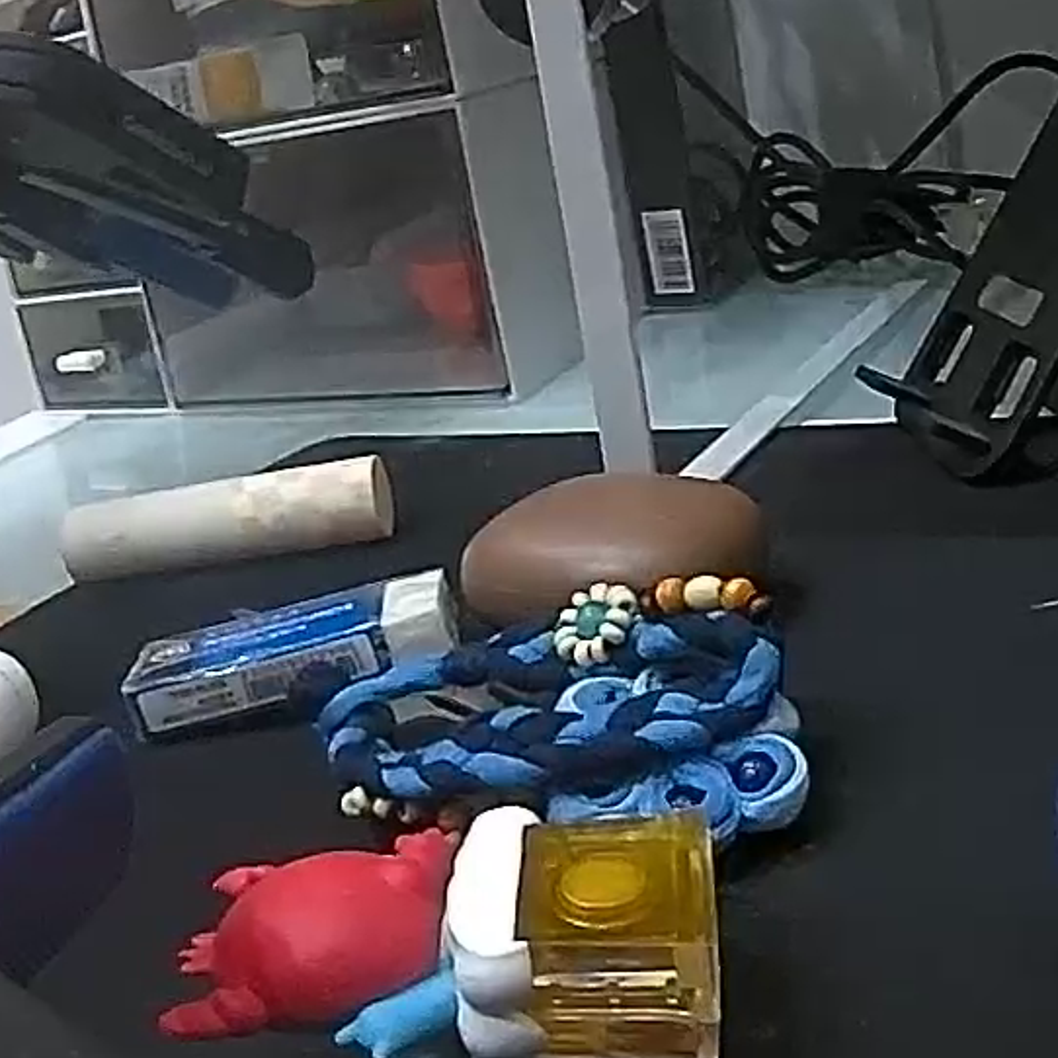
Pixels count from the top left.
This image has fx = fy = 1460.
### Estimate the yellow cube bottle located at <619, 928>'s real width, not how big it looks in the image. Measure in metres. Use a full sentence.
Measured across, the yellow cube bottle located at <619, 928> comes to 0.020 metres.

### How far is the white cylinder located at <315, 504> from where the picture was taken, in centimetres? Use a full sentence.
From the lens, the white cylinder located at <315, 504> is about 32.8 centimetres away.

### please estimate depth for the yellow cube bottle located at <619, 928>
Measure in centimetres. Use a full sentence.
From the viewpoint of this photo, the yellow cube bottle located at <619, 928> is 14.3 centimetres away.

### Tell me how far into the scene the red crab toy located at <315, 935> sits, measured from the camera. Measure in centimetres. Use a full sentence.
From the lens, the red crab toy located at <315, 935> is about 14.4 centimetres away.

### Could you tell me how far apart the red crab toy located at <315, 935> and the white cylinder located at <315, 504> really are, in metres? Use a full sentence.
The estimated distance from the white cylinder located at <315, 504> to the red crab toy located at <315, 935> is 0.190 metres.

